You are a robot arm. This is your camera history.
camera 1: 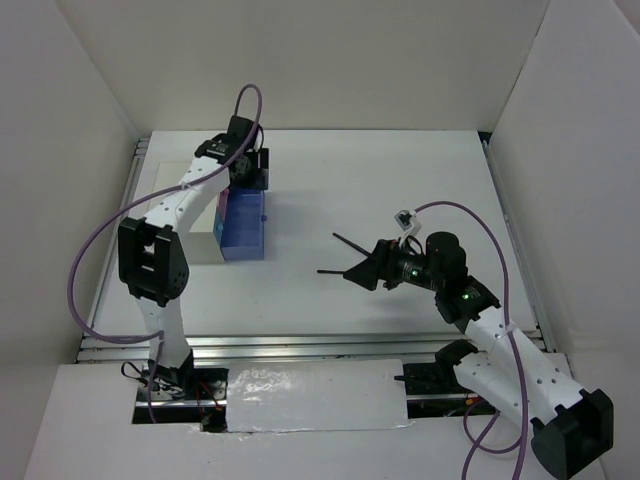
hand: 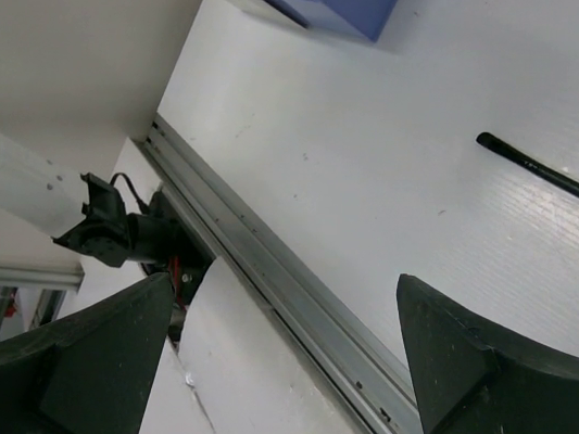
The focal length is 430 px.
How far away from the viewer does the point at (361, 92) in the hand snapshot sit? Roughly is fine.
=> 0.39 metres
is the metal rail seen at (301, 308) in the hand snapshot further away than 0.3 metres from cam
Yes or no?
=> yes
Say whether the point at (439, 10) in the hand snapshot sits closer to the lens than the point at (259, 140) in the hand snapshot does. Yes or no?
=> yes
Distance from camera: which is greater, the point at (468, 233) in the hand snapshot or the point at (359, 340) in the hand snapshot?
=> the point at (359, 340) in the hand snapshot
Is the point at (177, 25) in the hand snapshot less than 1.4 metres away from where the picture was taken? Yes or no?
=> yes
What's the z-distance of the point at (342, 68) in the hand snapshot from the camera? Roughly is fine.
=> 0.42 metres
